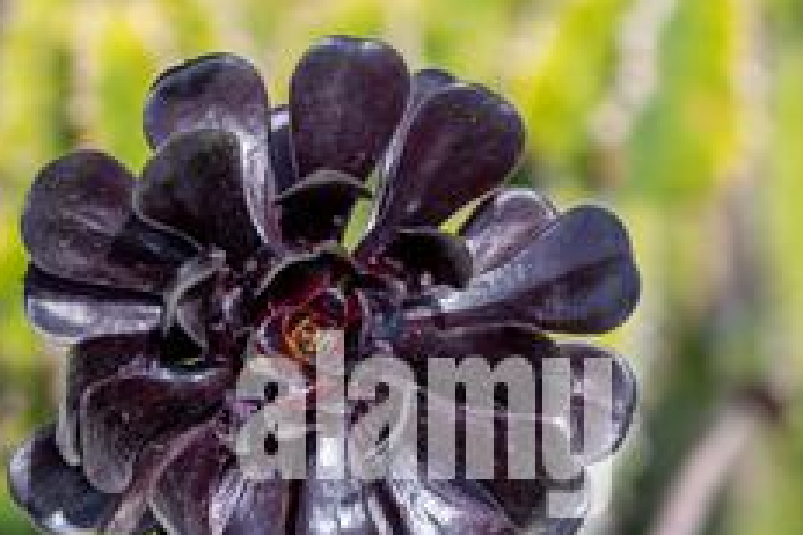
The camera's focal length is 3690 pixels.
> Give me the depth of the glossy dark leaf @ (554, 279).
~894 mm
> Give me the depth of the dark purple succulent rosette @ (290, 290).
~875 mm
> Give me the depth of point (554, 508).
~893 mm
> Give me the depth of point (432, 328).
~885 mm
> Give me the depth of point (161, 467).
~866 mm
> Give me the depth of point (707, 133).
~1366 mm
